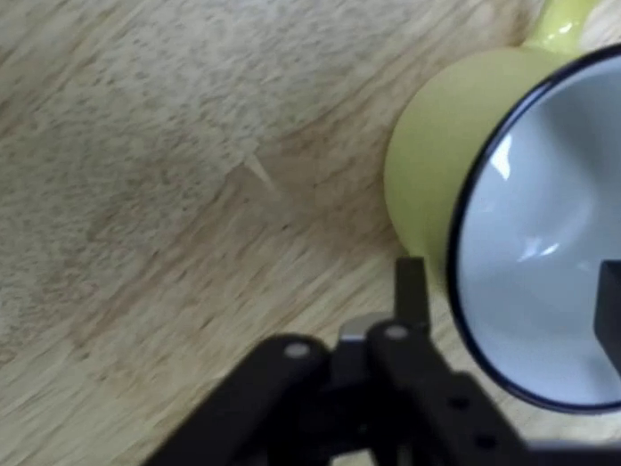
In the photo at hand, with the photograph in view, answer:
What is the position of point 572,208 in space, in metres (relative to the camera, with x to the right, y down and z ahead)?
(0.095, -0.009, 0.228)

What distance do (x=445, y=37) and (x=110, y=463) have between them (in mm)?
189

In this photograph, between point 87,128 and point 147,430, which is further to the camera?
point 147,430

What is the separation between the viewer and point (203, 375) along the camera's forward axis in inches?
9.41

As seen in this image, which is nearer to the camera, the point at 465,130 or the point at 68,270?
the point at 465,130

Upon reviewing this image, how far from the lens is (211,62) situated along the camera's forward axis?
207 mm

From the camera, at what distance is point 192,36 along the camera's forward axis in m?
0.204

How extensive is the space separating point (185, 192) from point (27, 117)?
0.163ft

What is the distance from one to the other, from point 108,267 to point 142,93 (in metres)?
0.058

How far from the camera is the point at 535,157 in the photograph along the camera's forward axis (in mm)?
225

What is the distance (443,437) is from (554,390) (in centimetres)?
9.0

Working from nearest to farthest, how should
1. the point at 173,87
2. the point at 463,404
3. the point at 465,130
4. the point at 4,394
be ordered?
1. the point at 463,404
2. the point at 465,130
3. the point at 173,87
4. the point at 4,394

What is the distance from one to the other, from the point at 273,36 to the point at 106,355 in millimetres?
120

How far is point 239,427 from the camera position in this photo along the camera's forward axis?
0.329 feet

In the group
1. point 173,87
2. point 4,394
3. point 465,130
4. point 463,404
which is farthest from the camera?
point 4,394

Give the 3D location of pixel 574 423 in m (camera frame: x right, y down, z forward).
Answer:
(0.115, 0.083, 0.274)

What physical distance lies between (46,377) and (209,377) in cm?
5.2

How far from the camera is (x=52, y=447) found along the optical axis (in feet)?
0.784

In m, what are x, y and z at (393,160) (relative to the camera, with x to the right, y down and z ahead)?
(0.028, -0.024, 0.214)

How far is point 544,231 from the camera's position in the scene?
23.2 centimetres

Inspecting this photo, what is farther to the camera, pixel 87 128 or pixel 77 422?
pixel 77 422

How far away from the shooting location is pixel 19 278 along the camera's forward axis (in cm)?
22.0

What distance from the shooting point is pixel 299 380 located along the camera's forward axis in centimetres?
11.1
